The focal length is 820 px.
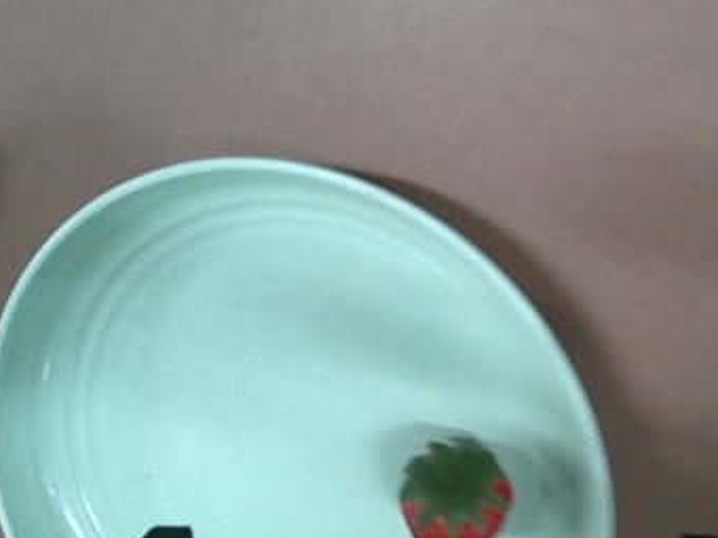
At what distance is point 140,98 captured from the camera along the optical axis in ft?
0.869

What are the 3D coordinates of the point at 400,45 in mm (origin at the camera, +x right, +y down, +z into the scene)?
(12, -63, 230)

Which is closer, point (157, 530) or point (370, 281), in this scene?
point (157, 530)

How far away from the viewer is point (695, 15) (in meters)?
0.200

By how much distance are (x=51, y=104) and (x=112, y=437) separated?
0.111m

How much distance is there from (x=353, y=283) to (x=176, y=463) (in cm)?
9.3

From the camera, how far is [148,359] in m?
0.279

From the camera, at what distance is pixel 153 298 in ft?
0.892

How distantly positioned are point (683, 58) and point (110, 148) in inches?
6.94

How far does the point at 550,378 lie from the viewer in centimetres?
21.5

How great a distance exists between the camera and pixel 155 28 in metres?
0.258

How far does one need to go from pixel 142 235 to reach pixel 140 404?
0.199 feet

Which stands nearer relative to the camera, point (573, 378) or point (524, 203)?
point (573, 378)

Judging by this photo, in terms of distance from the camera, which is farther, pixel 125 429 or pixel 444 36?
pixel 125 429

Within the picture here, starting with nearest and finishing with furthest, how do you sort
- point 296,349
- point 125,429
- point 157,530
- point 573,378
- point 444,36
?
point 157,530 < point 573,378 < point 444,36 < point 296,349 < point 125,429

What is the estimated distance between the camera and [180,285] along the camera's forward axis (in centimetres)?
26.8

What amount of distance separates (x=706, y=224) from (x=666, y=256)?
14mm

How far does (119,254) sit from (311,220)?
2.50 inches

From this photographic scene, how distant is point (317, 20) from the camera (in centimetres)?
23.8

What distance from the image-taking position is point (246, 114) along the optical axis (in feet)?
0.829

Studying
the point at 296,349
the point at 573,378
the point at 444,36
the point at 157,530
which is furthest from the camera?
the point at 296,349

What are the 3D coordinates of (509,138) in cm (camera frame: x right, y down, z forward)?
(4.2, -3.6, 22.4)

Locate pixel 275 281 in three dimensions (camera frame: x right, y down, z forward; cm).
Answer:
(-2.4, 0.4, 25.6)
